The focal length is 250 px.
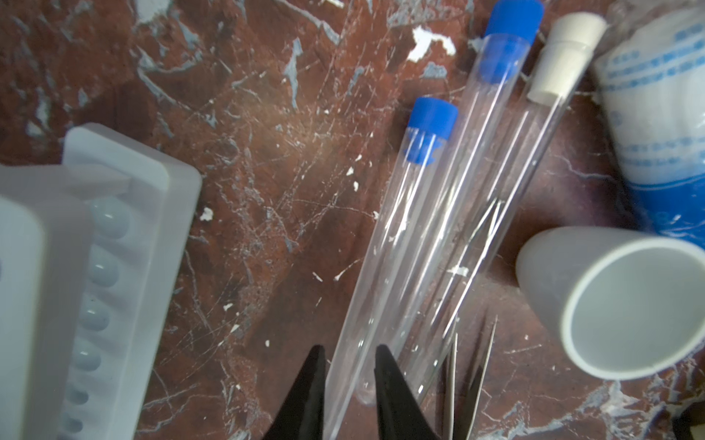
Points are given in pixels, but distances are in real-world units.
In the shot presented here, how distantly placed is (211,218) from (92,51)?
71 mm

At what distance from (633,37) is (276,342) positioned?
0.569 feet

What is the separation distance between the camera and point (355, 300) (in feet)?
0.382

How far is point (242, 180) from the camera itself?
10.4 centimetres

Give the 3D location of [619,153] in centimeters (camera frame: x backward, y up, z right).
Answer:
(-9.1, 2.2, 9.9)

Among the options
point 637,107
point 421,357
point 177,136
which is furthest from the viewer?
point 421,357

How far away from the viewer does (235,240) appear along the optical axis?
0.361 feet

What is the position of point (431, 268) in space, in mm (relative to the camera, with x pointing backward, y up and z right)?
(-112, -21, 36)

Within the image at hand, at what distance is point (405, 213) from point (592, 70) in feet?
0.271

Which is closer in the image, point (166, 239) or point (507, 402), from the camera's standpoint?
point (166, 239)

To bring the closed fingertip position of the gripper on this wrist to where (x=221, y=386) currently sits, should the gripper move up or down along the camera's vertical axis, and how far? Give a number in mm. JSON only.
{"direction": "down", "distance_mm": 31}

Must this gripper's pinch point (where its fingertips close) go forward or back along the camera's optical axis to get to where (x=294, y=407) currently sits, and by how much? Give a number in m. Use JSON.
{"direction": "back", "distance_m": 0.029}

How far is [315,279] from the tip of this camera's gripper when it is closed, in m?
0.035

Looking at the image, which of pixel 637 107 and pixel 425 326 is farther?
pixel 425 326

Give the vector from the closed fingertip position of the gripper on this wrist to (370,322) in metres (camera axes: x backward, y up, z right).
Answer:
(-0.025, 0.004, 0.010)

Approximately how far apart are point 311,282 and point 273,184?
4.5cm

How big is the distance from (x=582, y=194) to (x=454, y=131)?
0.061m

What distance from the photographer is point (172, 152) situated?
0.332 feet

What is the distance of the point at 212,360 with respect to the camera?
0.125 m

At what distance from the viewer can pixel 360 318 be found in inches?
4.67

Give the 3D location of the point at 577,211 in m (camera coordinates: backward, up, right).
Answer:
(-0.105, 0.003, 0.097)

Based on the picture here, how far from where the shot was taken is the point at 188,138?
0.327 feet

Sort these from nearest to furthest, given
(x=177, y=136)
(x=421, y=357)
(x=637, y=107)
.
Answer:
(x=637, y=107) → (x=177, y=136) → (x=421, y=357)

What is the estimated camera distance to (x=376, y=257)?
0.111 meters

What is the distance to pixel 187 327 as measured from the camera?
12.1 centimetres

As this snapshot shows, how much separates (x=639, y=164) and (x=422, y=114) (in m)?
0.077

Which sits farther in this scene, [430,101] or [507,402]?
[507,402]
